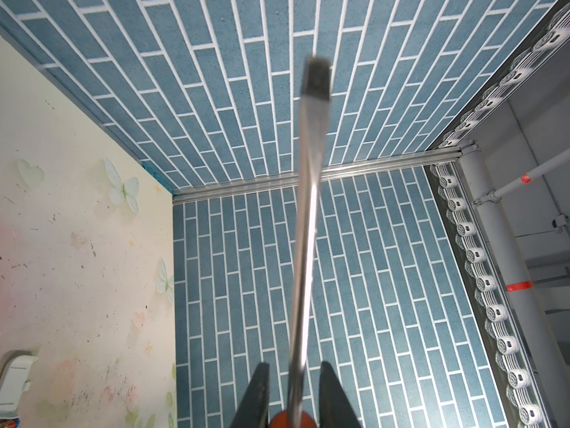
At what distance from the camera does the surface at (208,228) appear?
778 mm.
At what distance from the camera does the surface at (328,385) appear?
73 mm.
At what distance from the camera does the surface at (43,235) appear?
330 mm.
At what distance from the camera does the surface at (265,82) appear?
483 mm.
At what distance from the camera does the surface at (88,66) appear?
417 mm.
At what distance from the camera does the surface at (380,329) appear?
650 mm.
